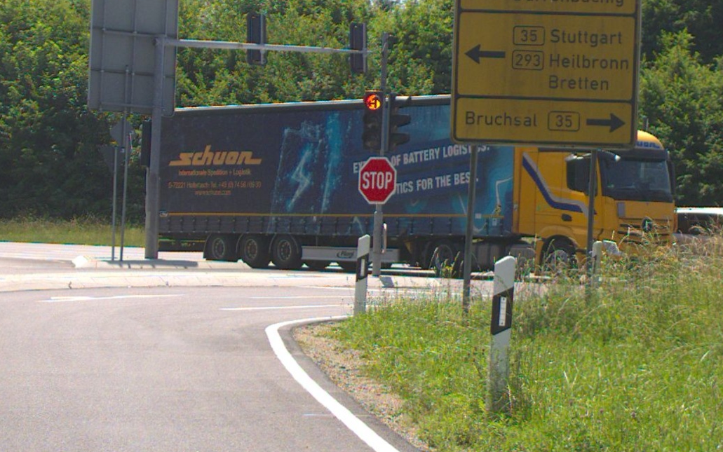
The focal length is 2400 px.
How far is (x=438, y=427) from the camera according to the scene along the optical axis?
1492cm

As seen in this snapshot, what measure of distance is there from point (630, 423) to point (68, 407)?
3.98 m

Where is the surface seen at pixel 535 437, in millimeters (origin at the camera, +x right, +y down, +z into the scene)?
(976, 1183, 13594)

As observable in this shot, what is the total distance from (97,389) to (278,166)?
1694 inches

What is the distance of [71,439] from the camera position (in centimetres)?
1339

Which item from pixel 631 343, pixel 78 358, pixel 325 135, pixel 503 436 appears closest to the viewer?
pixel 503 436

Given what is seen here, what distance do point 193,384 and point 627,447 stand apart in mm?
5677

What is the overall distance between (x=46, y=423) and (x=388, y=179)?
32.2 m

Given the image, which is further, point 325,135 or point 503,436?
point 325,135

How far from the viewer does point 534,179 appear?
52.9 metres

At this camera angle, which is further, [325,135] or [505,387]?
[325,135]

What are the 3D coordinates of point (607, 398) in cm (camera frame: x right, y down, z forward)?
(156, 108, 1531)

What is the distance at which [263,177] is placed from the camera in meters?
60.0

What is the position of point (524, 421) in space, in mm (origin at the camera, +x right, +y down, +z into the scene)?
(967, 1154, 14361)

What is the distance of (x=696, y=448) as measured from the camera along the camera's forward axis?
12610mm

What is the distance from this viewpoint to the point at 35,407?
15283mm

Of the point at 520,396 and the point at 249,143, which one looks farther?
the point at 249,143

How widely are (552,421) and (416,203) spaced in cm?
4142

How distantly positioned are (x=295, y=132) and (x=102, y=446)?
46092mm

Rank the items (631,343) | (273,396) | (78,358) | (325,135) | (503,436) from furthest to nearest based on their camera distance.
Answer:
(325,135), (631,343), (78,358), (273,396), (503,436)

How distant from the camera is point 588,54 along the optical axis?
25.9 meters

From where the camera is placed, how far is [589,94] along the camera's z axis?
85.0ft

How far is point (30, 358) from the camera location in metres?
19.1
